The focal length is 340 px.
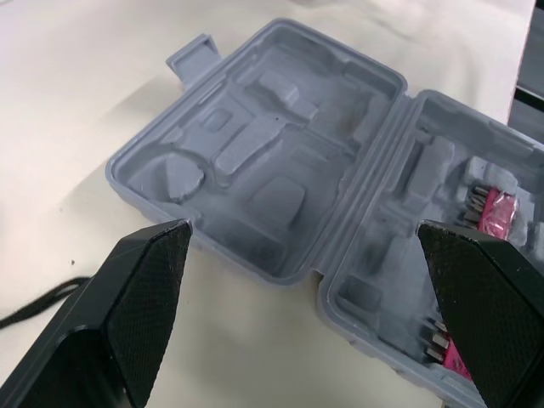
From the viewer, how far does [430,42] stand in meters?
0.327

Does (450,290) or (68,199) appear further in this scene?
(68,199)

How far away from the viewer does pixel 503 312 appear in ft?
0.214

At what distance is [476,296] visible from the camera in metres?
0.074

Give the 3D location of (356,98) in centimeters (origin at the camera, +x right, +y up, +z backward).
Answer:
(6.1, 7.9, -24.8)

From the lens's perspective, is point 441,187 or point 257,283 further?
point 441,187

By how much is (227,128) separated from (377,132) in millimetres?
101

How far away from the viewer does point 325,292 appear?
161 millimetres

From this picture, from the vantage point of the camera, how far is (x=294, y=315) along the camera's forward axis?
0.169 metres

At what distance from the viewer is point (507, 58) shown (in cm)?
33.8

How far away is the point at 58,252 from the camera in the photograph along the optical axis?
0.165 metres

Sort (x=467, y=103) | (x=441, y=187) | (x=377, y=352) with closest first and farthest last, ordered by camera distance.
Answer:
(x=377, y=352) < (x=441, y=187) < (x=467, y=103)

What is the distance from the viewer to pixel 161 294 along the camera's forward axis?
0.252 ft

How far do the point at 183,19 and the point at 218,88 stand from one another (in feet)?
0.338

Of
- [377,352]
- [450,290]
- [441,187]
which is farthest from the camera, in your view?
[441,187]

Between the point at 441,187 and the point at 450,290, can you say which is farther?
the point at 441,187

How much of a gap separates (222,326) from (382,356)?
0.249ft

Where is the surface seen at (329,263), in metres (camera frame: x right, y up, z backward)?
(0.028, -0.030, -0.171)

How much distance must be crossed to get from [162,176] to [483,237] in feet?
0.510

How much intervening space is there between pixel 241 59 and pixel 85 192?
0.140 metres

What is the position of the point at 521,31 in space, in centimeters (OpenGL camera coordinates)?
(27.8, 19.4, -37.1)

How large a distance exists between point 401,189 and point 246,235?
105mm

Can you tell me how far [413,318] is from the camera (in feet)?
0.569
